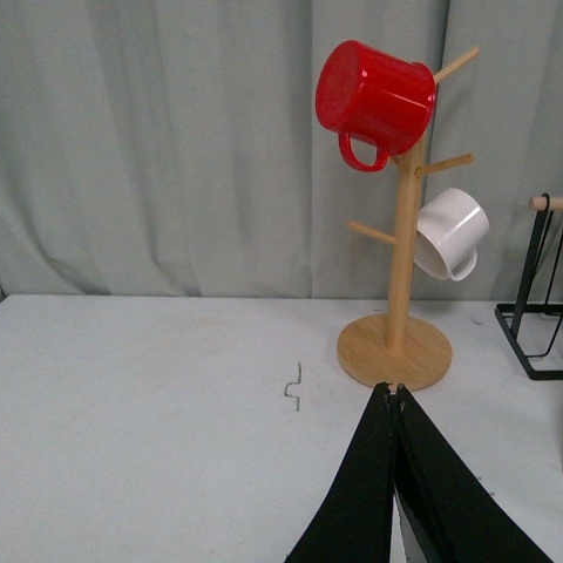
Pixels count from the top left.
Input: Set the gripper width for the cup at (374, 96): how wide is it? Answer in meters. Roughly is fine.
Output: 0.09 meters.
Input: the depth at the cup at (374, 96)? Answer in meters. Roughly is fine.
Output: 0.33 meters.
